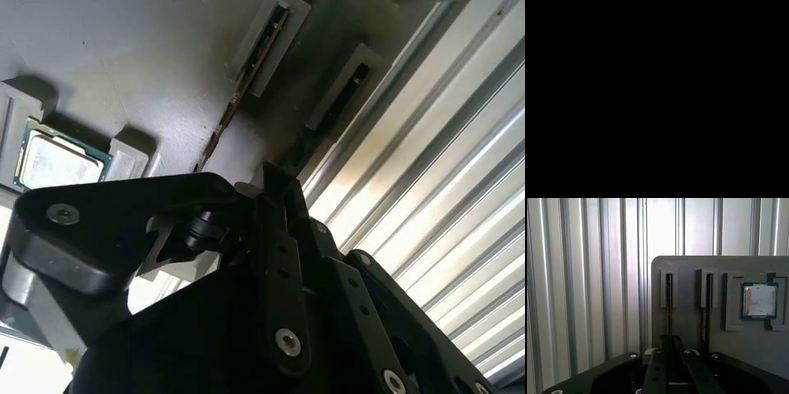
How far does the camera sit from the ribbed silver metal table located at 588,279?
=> Relative to the camera, the ribbed silver metal table located at 588,279 sits at a depth of 17.1 centimetres.
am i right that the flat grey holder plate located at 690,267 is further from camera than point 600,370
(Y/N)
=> Y
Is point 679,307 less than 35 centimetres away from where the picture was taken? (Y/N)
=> Y
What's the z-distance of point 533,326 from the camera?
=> Point 533,326 lies at roughly 17.5 centimetres from the camera.
